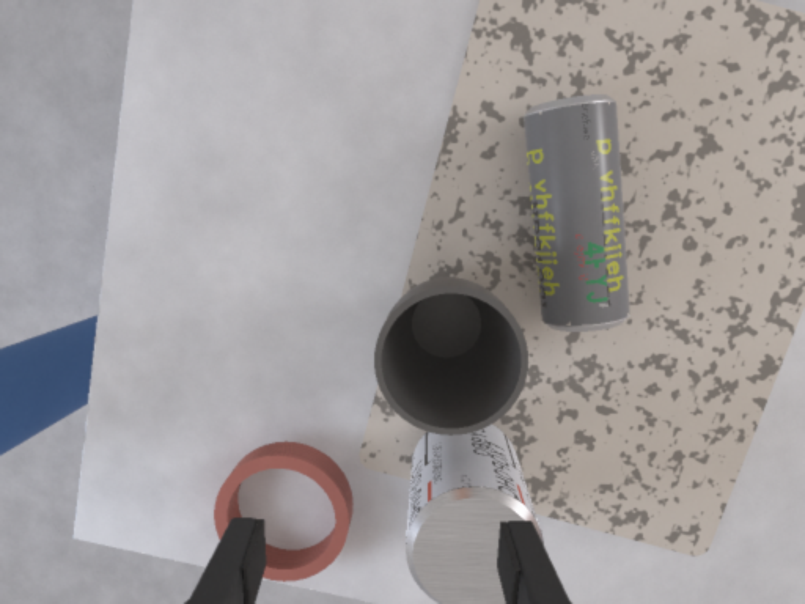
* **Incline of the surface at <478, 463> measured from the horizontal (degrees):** 90
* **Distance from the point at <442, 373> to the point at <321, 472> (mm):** 108
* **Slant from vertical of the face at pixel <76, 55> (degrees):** 90
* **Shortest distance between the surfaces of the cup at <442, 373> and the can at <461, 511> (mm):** 26
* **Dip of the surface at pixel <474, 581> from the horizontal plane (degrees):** 0
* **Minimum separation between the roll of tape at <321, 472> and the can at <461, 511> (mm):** 47
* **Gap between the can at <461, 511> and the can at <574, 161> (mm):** 80
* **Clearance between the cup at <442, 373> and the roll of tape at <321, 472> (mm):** 94
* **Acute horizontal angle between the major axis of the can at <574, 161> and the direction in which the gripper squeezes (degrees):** 81
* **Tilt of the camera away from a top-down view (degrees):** 10
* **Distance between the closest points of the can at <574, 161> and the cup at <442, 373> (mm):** 25
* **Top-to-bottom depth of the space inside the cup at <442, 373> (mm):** 96
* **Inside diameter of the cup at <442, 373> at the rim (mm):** 72
